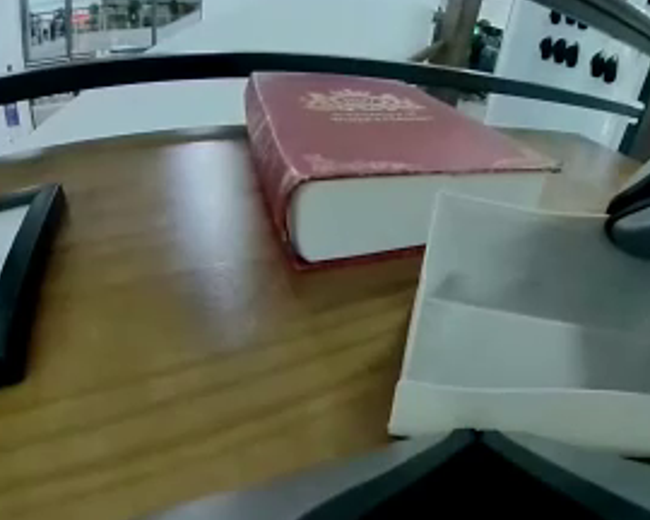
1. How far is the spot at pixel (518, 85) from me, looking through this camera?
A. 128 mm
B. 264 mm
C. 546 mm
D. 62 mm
C
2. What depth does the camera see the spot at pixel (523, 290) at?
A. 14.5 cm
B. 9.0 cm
A
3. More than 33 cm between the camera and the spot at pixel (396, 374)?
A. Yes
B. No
B
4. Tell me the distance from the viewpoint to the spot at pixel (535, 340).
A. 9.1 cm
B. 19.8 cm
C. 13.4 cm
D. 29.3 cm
C
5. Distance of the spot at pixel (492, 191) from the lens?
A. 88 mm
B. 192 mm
B
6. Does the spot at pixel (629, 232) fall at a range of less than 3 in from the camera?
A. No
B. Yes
A
